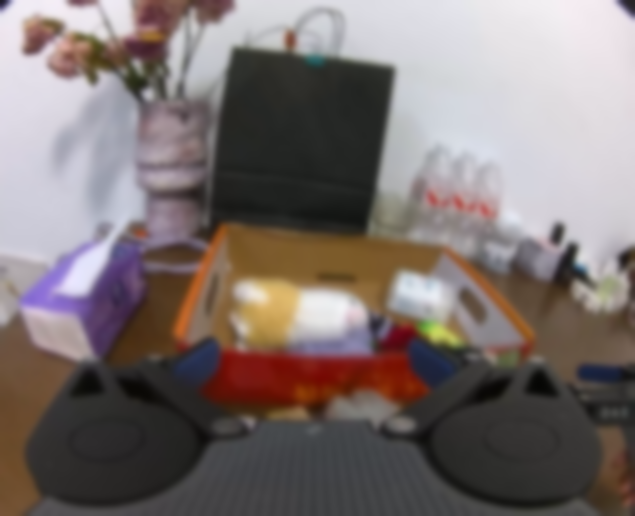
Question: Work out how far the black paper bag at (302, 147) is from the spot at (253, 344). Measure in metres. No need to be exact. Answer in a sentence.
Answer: The distance is about 0.30 m.

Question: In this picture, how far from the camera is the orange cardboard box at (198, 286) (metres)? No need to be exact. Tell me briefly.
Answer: Approximately 0.24 m.

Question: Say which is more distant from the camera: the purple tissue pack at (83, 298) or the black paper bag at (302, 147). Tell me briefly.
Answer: Looks like the black paper bag.

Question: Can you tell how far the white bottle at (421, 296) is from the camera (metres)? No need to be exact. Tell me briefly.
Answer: Looks like 0.34 m.

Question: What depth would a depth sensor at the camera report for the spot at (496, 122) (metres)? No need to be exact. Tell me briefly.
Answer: Approximately 0.48 m.

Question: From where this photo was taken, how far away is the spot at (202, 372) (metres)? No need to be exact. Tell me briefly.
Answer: Roughly 0.11 m.

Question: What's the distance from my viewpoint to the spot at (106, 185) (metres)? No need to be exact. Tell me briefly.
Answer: Roughly 0.51 m from the viewpoint.

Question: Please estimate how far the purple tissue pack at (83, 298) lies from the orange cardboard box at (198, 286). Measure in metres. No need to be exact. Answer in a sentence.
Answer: It's about 0.11 m.

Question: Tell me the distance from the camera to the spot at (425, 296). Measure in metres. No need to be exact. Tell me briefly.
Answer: Roughly 0.34 m.

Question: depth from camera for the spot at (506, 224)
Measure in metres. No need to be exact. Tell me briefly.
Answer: About 0.53 m.

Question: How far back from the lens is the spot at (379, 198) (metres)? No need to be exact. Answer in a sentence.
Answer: I'd say 0.54 m.

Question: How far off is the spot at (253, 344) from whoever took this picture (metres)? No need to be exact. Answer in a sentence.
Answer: It's roughly 0.24 m from the lens.

